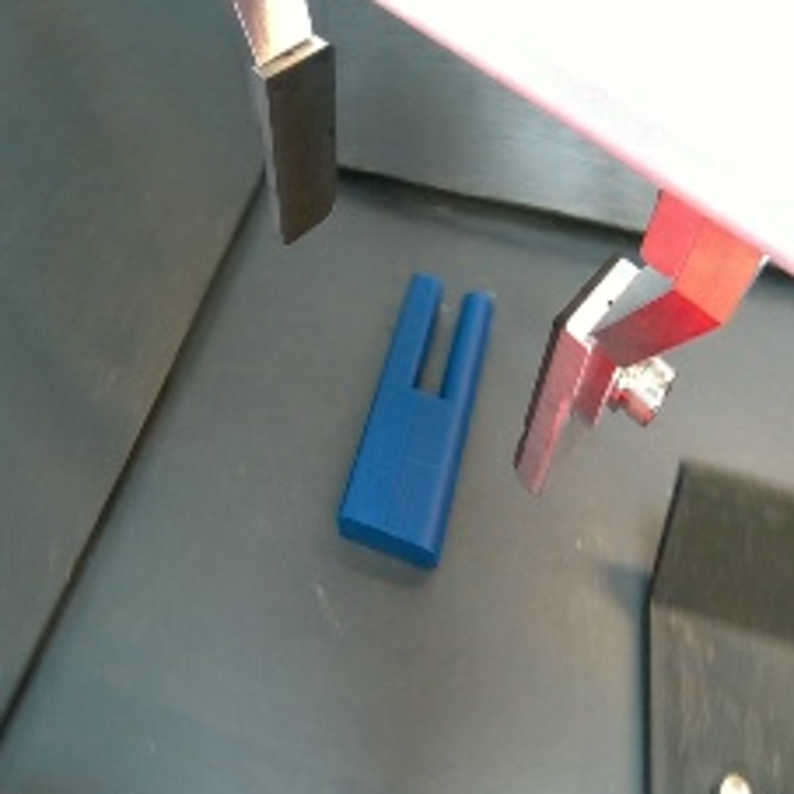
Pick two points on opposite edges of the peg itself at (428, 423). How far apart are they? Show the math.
Actual span: about 3.9 cm
Opposite edges: (372, 407), (466, 434)
Apparent span = sqrt((466 - 372)^2 + (434 - 407)^2) = 98 px
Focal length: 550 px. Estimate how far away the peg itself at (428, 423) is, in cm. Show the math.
Distance from the camera = focal length * actual span / apparent span = 550 * 3.9 / 98 = 21.9 cm
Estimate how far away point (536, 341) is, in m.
0.256
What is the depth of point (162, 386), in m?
0.245
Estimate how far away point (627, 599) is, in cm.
20.3
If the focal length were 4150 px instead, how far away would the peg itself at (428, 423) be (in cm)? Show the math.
Distance from the camera = focal length * actual span / apparent span = 4150 * 3.9 / 98 = 165.2 cm
